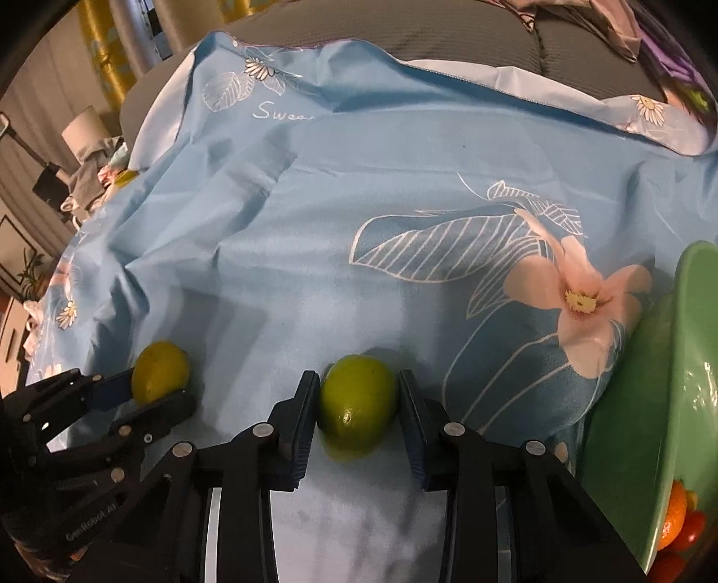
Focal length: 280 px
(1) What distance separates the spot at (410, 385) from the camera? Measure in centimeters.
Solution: 10.6 cm.
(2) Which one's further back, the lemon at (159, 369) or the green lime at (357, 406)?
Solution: The lemon.
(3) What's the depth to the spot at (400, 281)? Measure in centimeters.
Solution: 13.7 cm.
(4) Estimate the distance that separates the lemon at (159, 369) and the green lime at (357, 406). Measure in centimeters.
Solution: 11.1 cm.
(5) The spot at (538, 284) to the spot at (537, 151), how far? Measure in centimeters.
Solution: 18.9 cm.
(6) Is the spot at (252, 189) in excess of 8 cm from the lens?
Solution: Yep.
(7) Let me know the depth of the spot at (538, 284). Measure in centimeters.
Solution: 10.6 cm.
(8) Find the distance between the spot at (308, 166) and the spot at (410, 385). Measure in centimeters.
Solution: 20.6 cm.
